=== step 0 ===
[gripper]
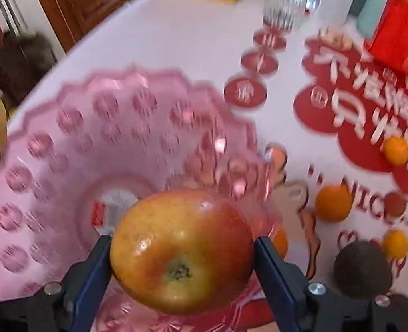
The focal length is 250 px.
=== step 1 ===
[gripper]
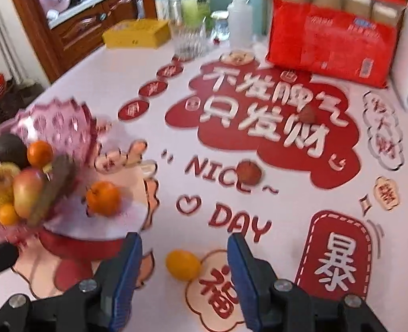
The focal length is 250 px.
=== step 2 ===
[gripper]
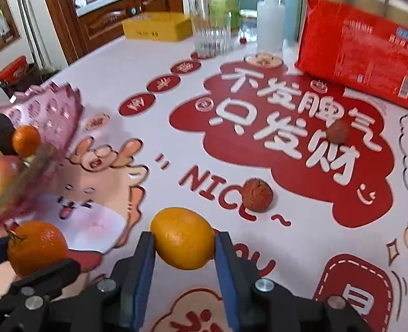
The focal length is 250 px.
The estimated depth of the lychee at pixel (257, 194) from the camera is 228mm.
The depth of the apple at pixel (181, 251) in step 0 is 92mm.
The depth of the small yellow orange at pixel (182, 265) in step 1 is 230mm.
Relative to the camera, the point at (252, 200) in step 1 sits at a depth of 300mm.
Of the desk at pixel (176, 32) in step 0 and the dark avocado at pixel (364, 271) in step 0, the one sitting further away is the desk.
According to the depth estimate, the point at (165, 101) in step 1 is 431mm from the camera.
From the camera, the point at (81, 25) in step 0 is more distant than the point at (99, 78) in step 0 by 763mm.
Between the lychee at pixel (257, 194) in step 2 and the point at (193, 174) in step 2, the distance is 83mm.
